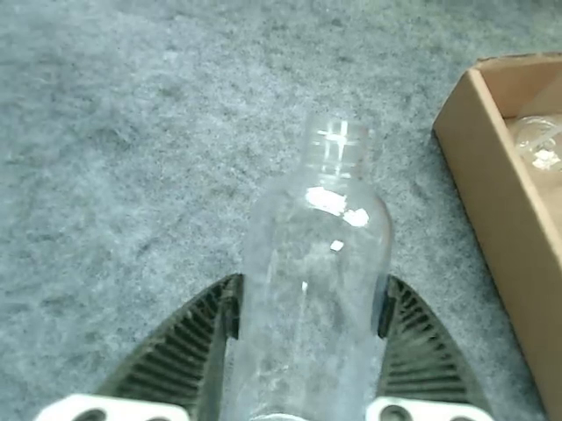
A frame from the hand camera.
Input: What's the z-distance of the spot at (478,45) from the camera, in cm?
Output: 23.3
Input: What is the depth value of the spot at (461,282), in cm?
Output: 17.4
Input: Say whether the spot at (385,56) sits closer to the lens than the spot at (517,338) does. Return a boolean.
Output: False
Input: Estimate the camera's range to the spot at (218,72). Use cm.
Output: 20.8
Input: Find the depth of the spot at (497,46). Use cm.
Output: 23.4
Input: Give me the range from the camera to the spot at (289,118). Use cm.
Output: 20.0
